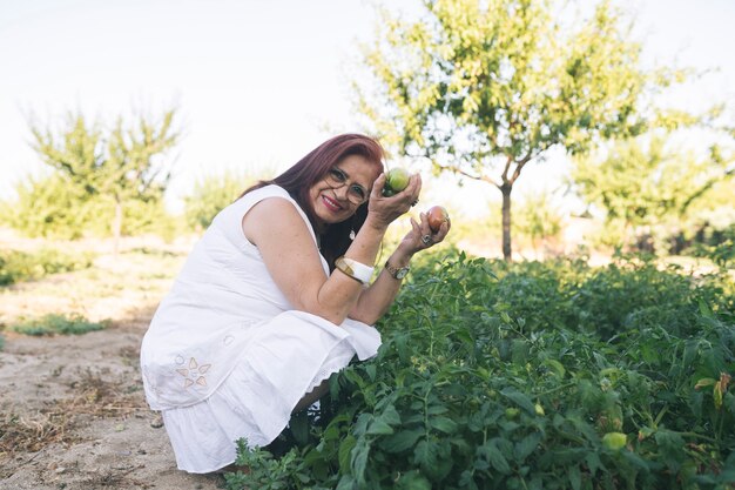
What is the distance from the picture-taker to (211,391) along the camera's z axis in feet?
7.11

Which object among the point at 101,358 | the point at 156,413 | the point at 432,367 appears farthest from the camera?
the point at 101,358

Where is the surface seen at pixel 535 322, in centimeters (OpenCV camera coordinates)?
(92, 42, 321)

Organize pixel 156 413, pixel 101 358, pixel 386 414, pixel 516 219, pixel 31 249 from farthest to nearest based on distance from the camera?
pixel 516 219, pixel 31 249, pixel 101 358, pixel 156 413, pixel 386 414

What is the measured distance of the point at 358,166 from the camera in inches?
98.7

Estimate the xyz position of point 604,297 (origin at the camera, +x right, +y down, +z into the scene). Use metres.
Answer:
(1.53, 0.34, 3.81)

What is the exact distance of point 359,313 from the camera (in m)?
2.46

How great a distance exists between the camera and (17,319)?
21.2 feet

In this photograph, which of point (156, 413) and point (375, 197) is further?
point (156, 413)

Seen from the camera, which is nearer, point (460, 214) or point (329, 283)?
point (329, 283)

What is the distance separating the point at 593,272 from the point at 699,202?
15.9 meters

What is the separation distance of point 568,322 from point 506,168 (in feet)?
21.6

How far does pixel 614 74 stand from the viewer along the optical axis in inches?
360

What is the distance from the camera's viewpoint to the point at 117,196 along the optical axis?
1745 centimetres

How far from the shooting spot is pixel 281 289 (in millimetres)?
2256

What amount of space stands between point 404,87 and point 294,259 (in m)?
8.29

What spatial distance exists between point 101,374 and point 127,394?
0.59 meters

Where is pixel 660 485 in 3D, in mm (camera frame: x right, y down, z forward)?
(757, 622, 1526)

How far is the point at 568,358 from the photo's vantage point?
77.2 inches

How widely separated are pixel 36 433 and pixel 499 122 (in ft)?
27.7

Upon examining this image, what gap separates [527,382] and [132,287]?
30.8 feet

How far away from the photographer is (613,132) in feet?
31.5

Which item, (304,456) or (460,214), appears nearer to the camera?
(304,456)
